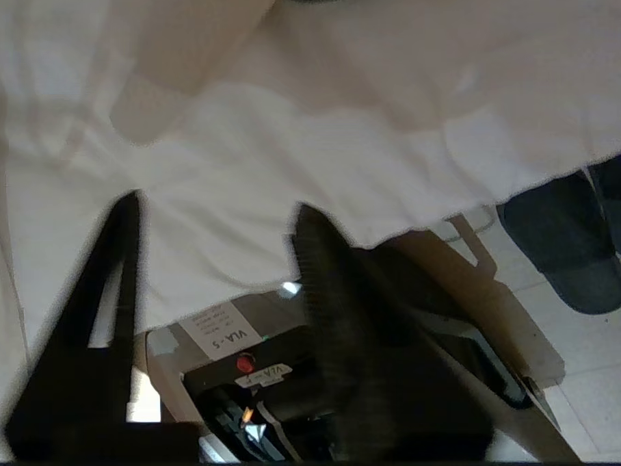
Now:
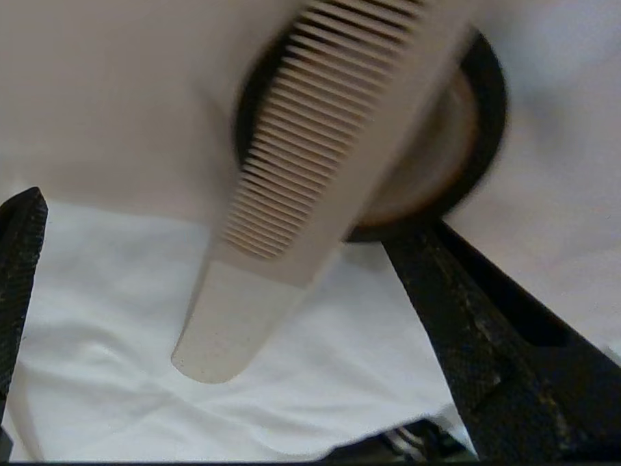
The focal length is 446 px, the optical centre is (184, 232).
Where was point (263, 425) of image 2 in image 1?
[209, 232]
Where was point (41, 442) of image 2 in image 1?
[10, 218]
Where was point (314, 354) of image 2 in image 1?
[263, 148]
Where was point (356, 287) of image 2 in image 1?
[307, 71]
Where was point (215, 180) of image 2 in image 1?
out of view
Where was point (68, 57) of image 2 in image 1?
out of view
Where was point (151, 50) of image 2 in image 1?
out of view
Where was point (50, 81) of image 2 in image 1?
out of view
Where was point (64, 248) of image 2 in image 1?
[60, 3]
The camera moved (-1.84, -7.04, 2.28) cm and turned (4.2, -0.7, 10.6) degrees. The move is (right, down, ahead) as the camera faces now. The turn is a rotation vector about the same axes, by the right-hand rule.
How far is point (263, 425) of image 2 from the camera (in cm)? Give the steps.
In image 1: (209, 232)
Lens distortion: small
With the camera's turn undone = (209, 232) rotated by (-4.2, 0.7, -10.6) degrees = (217, 259)
Parallax in y = 259 - 425 = -166 px
Pixels from centre = 259 - 232 = 27 px
Depth = (focal length · move down - pixels from centre · move ahead) / parallax = (446 · (-7.04) - 27 · 2.28) / (-166) = (-3139.84 - 61.56) / (-166) = -3201.4 / (-166) = 19.3 cm
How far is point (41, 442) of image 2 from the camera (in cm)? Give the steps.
In image 1: (10, 218)
Lens distortion: small
With the camera's turn undone = (10, 218) rotated by (-4.2, 0.7, -10.6) degrees = (19, 282)
Parallax in y = 282 - 442 = -160 px
Pixels from centre = 282 - 232 = 50 px
Depth = (focal length · move down - pixels from centre · move ahead) / parallax = (446 · (-7.04) - 50 · 2.28) / (-160) = (-3139.84 - 114) / (-160) = -3253.84 / (-160) = 20.3 cm
